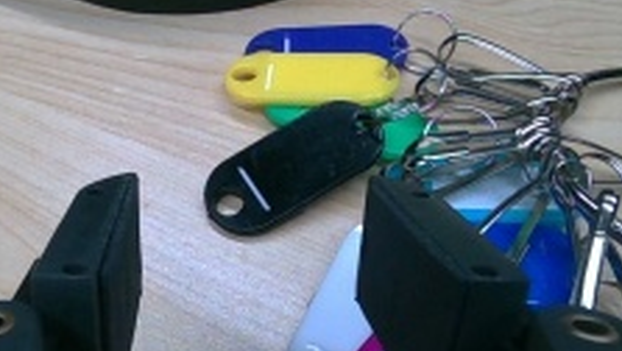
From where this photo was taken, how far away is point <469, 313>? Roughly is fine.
0.07 metres

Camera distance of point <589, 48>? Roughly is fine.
0.20 metres

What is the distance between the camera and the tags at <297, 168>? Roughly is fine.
0.15 metres

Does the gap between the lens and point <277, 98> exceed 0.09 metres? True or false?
true

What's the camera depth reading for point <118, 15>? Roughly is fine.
0.20 metres

